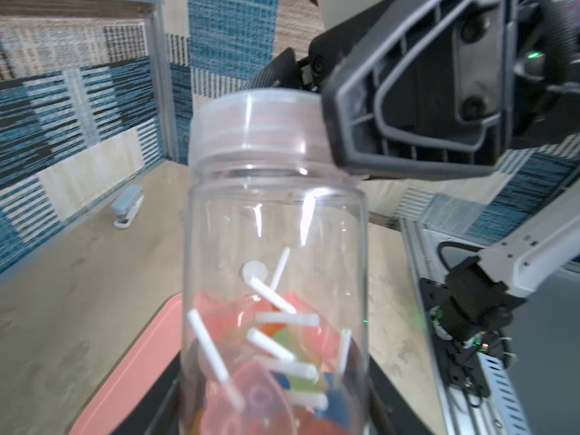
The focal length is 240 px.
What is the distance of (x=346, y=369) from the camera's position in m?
0.068

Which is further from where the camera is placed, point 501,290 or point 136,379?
point 501,290

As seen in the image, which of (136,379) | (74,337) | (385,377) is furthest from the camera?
(74,337)

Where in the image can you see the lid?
(256,121)

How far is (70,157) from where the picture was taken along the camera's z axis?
1.520 feet

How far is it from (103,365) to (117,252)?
0.644 feet

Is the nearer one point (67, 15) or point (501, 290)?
point (501, 290)

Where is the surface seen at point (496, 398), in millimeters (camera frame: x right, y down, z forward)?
(309, 255, 393)

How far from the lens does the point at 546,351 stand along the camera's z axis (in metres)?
0.471

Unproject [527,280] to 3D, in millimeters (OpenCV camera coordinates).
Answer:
(313, 78, 345)

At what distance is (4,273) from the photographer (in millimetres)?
386

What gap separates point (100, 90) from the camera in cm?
48.4

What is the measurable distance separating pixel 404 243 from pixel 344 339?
620 millimetres

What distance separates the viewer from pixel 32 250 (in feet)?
1.431

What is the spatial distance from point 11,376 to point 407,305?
61.3 cm

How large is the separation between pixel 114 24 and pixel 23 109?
24.5cm

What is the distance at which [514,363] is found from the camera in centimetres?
44.2

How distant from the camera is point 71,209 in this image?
493 mm
